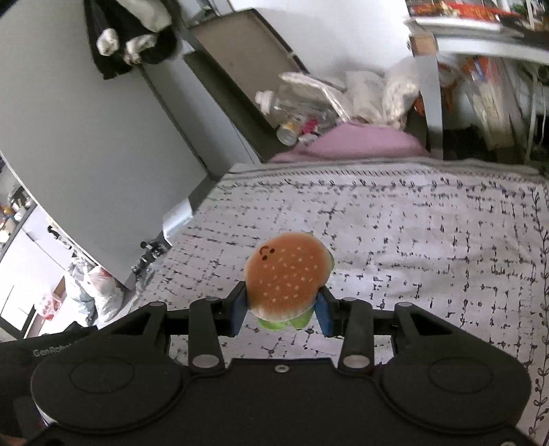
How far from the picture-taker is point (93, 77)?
0.901 meters

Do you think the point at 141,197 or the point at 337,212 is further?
the point at 141,197

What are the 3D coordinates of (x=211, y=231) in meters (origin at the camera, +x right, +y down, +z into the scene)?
(-0.143, 0.012, 0.511)

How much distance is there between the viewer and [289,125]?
0.684m

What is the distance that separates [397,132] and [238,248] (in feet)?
1.285

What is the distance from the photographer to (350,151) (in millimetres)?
517

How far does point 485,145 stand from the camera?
56.8cm

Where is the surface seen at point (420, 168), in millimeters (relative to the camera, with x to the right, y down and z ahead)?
(232, -95, 377)

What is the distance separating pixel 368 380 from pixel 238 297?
0.074m

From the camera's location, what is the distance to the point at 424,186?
1.157 feet

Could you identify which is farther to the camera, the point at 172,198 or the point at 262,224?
the point at 172,198

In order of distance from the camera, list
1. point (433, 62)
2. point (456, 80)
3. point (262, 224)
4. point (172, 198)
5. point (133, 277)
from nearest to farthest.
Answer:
point (433, 62), point (262, 224), point (456, 80), point (133, 277), point (172, 198)

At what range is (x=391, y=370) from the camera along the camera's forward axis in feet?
0.164

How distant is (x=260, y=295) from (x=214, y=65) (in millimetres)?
677

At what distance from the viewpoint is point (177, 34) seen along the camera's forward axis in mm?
869

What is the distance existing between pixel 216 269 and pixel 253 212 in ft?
0.428

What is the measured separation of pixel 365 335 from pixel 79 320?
1.859 meters

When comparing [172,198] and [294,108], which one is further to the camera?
[172,198]

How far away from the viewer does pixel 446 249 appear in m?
0.280

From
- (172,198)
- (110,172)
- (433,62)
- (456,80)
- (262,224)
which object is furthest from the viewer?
(172,198)

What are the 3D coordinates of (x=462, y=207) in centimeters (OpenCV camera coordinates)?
(25.8, -2.7, 30.1)

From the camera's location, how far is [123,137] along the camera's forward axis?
45.35 inches

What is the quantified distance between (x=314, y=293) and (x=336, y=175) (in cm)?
36.9
